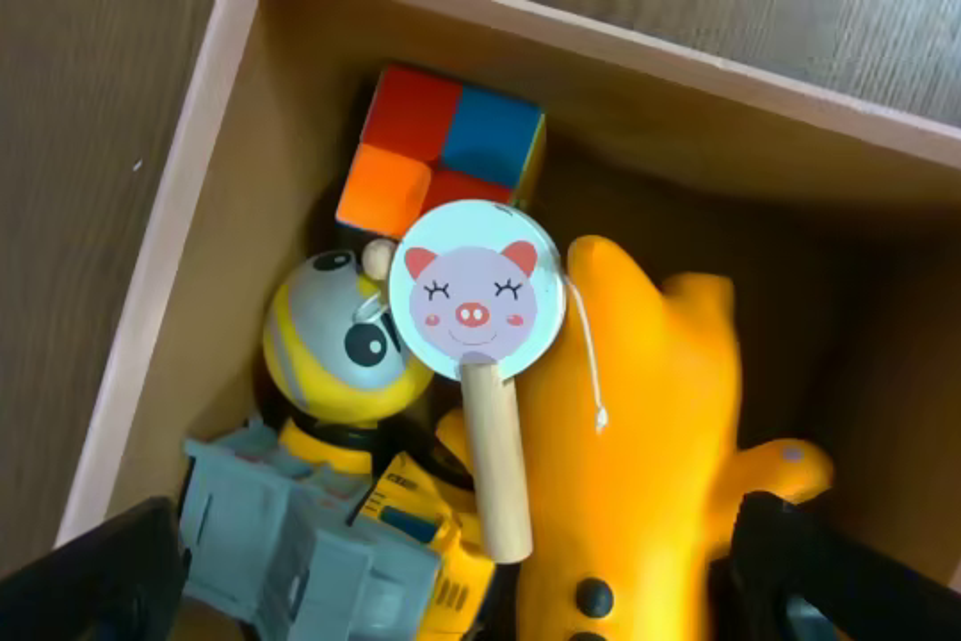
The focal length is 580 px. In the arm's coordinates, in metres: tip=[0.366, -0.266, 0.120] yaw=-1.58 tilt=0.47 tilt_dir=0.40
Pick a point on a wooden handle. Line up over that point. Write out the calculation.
Wooden handle: pixel (488, 394)
Where the gripper would land: (509, 436)
Error right in the image ≈ -0.006 m
Error up in the image ≈ 0.013 m
Image right, in the arm's axes = (cos(yaw), sin(yaw)) = (cos(-1.58), sin(-1.58)) = (-0.009, -1.000)
Image up, in the arm's axes = (-sin(yaw), cos(yaw)) = (1.000, -0.009)
Move = error right × image right + error up × image up = -0.006 × (-0.009, -1.000) + 0.013 × (1.000, -0.009) = (0.013, 0.006) m
Goal = tip + move = (0.366, -0.266) + (0.013, 0.006) = (0.379, -0.260) m
Length of the move = √(0.013² + 0.006²) = 0.014 m
Lined up before moving (within 0.02 m)? 0.014 < 0.02, so yes
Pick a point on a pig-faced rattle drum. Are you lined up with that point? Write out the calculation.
Pig-faced rattle drum: pixel (476, 292)
Where the gripper would land: (509, 436)
Error right in the image ≈ -0.009 m
Error up in the image ≈ 0.040 m
Image right, in the arm's axes = (cos(yaw), sin(yaw)) = (cos(-1.58), sin(-1.58)) = (-0.009, -1.000)
Image up, in the arm's axes = (-sin(yaw), cos(yaw)) = (1.000, -0.009)
Move = error right × image right + error up × image up = -0.009 × (-0.009, -1.000) + 0.040 × (1.000, -0.009) = (0.040, 0.009) m
Goal = tip + move = (0.366, -0.266) + (0.040, 0.009) = (0.406, -0.257) m
Length of the move = √(0.040² + 0.009²) = 0.041 m
Lined up (within 0.02 m)? 0.041 ≥ 0.02, so no
